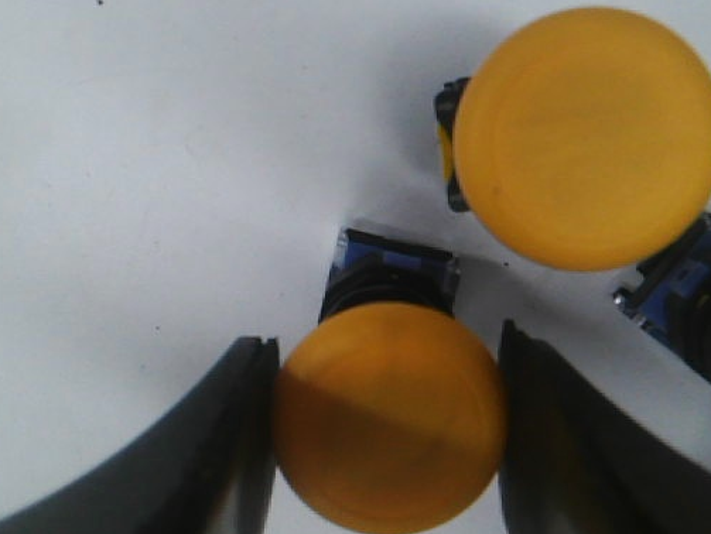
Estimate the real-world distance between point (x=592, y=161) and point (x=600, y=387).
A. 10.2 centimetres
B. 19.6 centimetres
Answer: A
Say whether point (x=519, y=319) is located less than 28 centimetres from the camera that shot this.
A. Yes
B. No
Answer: A
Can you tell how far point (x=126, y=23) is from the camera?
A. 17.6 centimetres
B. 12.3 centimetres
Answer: A
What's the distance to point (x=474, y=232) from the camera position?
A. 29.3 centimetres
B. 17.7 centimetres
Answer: B
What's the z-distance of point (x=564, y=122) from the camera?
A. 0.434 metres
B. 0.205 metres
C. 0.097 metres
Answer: C
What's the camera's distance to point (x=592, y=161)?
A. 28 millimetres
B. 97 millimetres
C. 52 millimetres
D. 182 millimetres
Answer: B
